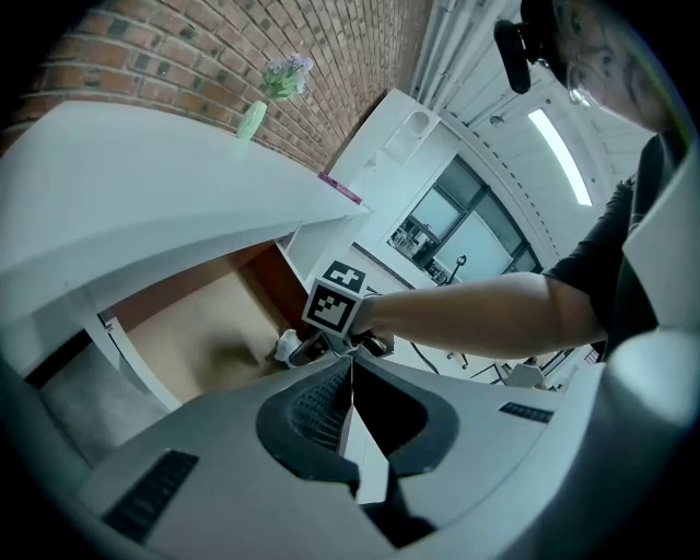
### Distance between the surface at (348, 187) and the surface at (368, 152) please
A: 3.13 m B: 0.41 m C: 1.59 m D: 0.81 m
B

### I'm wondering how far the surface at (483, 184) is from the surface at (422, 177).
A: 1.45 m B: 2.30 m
A

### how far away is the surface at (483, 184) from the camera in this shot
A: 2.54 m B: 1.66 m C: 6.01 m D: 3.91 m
A

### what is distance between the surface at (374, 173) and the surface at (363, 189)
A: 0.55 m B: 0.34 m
B

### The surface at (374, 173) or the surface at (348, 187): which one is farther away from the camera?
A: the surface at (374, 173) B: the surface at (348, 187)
A

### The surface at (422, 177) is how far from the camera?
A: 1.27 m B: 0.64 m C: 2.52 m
C

